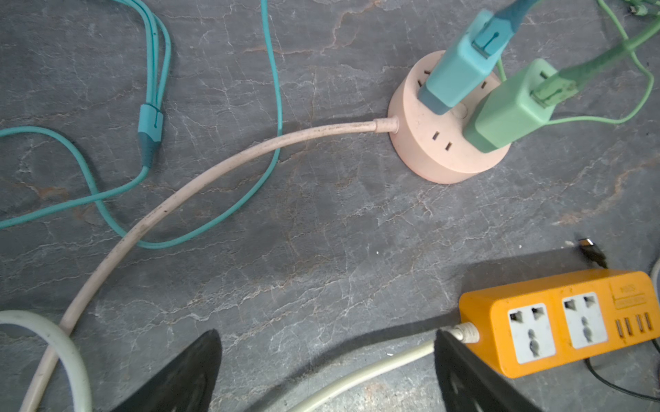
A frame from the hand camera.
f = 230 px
Turned upside down, would this picture show the pink round socket at <446, 142> on the gripper's right?

no

If the green charger at <510, 107> slid sideways at a constant speed, which way, left or right, would get it out of the photo later?

left

Would the left arm have the shorter reach to the pink round socket at <446, 142>, if arms stood at the photo's left and right edges?

no

With y measured upward from the image's bottom edge, is the y of the pink round socket at <446, 142> less than the y of the teal charger at <456, 68>?

yes

A person stands in front of the camera, facing it. Which of their hands, left or right, is farther from the teal charger at <456, 68>?

right

